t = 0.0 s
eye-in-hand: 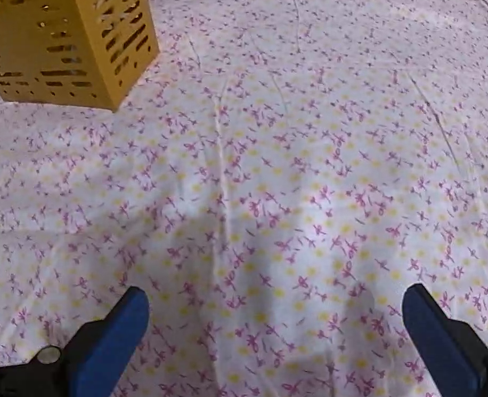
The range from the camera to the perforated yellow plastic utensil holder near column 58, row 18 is 0.15 m.
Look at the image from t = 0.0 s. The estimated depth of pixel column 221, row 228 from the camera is 0.16 m.
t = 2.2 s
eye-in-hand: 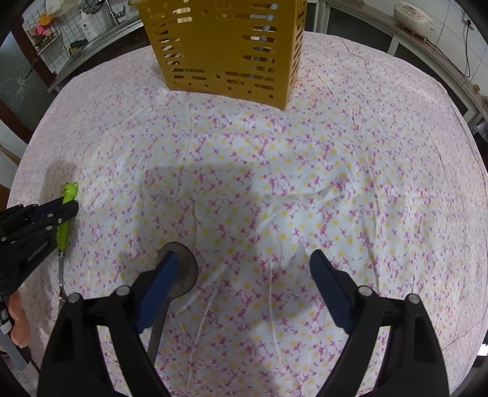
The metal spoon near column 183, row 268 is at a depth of 0.12 m.
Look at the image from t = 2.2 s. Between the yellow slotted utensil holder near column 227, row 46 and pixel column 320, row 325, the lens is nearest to pixel column 320, row 325.
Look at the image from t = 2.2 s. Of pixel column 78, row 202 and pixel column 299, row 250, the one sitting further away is pixel column 78, row 202.
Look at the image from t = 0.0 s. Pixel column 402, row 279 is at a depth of 0.14 m.
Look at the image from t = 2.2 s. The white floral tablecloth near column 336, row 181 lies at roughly 0.15 m from the camera.
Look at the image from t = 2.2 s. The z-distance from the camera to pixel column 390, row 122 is 0.17 m.
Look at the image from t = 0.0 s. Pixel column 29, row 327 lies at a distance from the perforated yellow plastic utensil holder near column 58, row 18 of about 0.18 m.
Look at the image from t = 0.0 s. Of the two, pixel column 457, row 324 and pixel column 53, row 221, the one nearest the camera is pixel column 457, row 324.
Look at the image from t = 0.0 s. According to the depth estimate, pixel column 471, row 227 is 0.15 m from the camera.
